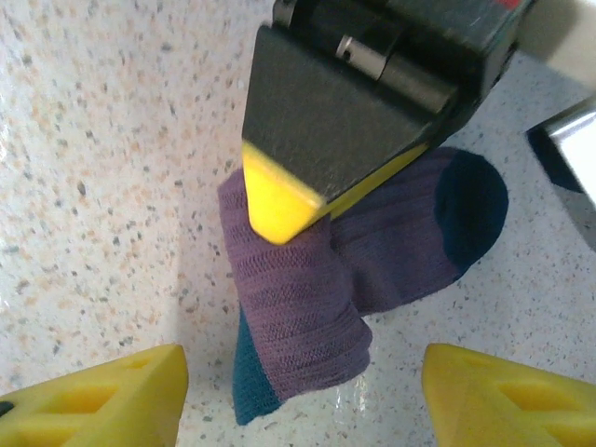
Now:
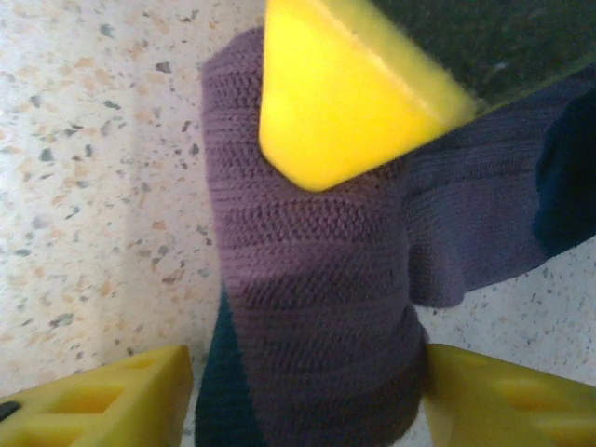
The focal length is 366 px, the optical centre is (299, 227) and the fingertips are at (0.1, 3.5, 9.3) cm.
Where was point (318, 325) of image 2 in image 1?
[288, 312]
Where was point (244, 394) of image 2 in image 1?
[255, 357]
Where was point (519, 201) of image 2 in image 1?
[427, 235]
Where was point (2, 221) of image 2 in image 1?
[92, 281]
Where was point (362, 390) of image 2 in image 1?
[316, 345]
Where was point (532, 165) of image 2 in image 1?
[430, 211]
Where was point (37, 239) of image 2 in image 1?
[112, 290]
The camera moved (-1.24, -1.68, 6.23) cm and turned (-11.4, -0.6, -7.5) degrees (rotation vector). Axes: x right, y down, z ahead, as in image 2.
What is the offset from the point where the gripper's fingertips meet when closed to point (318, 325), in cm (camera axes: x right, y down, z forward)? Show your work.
Same point in image 1: (288, 312)
Lens distortion: small
With the camera's turn undone = (288, 312) rotated by (11.4, 0.6, 7.5) degrees = (286, 236)
Parallax in y = 236 - 325 = -89 px
Pixels from centre = 236 - 227 = 9 px
Depth = (focal length * move down - pixels from centre * move ahead) / parallax = (366 * (-1.68) - 9 * 6.23) / (-89) = (-614.88 - 56.07) / (-89) = -670.95 / (-89) = 7.5 cm
Right of the camera = (x - centre x) * depth / focal length = (318 - 299) * 7.5 / 366 = 0.4 cm
Down from the camera = (y - centre y) * depth / focal length = (325 - 227) * 7.5 / 366 = 2.0 cm
From the fingertips = (right, down, depth) - fingertips = (0.4, 2.0, 7.5) - (0.1, 3.5, 9.3) = (0.3, -1.5, -1.8) cm
Would the fingertips close on that exact spot? no
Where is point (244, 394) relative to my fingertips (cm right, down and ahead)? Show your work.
Same point in image 1: (255, 357)
Lens distortion: small
With the camera's turn undone = (255, 357) rotated by (11.4, 0.6, 7.5) degrees = (250, 273)
Parallax in y = 273 - 394 = -121 px
Pixels from centre = 273 - 227 = 46 px
Depth = (focal length * move down - pixels from centre * move ahead) / parallax = (366 * (-1.68) - 46 * 6.23) / (-121) = (-614.88 - 286.58) / (-121) = -901.46 / (-121) = 7.5 cm
Right of the camera = (x - centre x) * depth / focal length = (244 - 299) * 7.5 / 366 = -1.1 cm
Down from the camera = (y - centre y) * depth / focal length = (394 - 227) * 7.5 / 366 = 3.4 cm
From the fingertips = (right, down, depth) - fingertips = (-1.1, 3.4, 7.5) - (0.1, 3.5, 9.3) = (-1.2, -0.1, -1.8) cm
Would the fingertips close on that exact spot? yes
